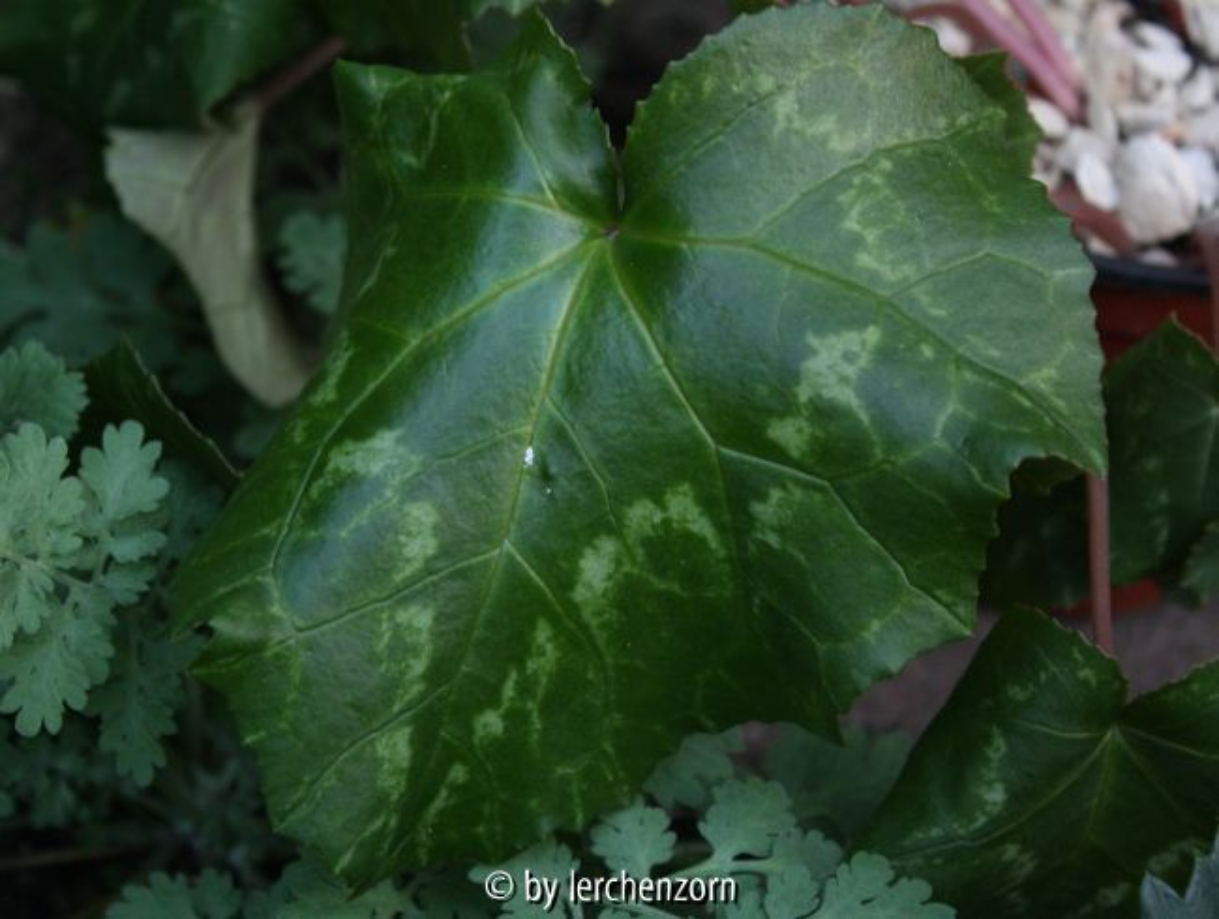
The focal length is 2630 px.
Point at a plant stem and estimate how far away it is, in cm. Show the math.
Location: (1099, 563)
Endpoints: (1094, 475), (1107, 653)
Apparent size = sqrt((1107 - 1094)^2 + (653 - 475)^2) = 178 px
Real size ≈ 2.5 cm
Depth = focal length * real size / apparent size = 2630 * 2.5 / 178 = 36.9 cm
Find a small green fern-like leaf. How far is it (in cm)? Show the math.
Location: (141, 696)
Endpoints: (126, 773), (156, 625)
Apparent size = sqrt((156 - 126)^2 + (773 - 625)^2) = 151 px
Real size ≈ 2.0 cm
Depth = focal length * real size / apparent size = 2630 * 2.0 / 151 = 34.8 cm
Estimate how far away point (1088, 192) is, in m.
0.409
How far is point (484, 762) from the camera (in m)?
0.342
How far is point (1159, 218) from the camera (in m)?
0.406
